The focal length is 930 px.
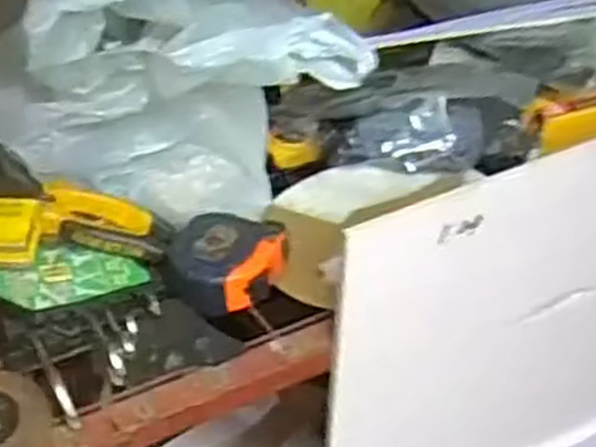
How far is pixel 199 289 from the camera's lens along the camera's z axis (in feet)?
2.15

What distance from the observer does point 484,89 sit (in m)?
0.78

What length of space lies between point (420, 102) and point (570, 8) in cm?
21.9

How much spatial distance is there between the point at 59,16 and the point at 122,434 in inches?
11.44

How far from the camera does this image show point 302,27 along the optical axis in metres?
0.62

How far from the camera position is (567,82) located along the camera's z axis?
2.585 feet

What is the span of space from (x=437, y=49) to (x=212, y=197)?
0.31 metres

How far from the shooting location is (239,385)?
63.2 cm

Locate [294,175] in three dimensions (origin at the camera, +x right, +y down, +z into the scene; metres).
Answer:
(-0.007, -0.041, 0.812)

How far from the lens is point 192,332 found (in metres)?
0.65

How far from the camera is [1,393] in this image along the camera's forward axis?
59.7 centimetres

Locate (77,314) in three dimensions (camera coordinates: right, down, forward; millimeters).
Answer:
(-153, 62, 622)

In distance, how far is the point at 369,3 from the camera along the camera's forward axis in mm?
974

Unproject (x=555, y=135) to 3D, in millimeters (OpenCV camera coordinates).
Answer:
(215, -76, 858)

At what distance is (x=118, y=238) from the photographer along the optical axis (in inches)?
26.13
